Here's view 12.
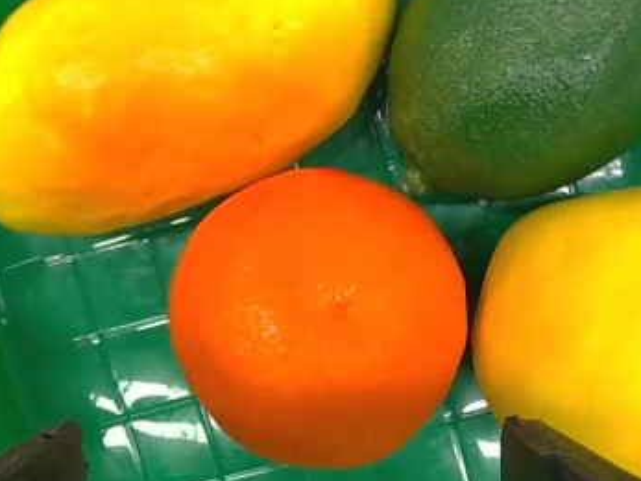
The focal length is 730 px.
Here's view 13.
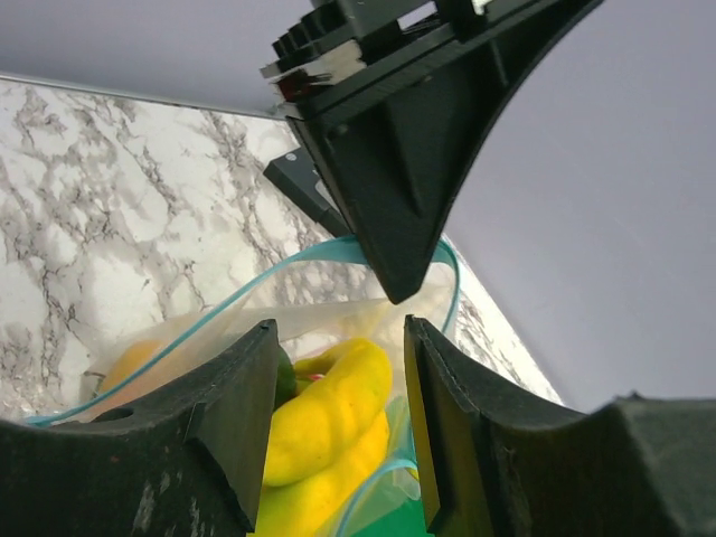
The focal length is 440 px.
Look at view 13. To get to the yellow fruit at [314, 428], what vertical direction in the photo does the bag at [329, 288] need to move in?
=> down
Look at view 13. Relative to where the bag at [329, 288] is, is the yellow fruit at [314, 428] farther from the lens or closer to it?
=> closer
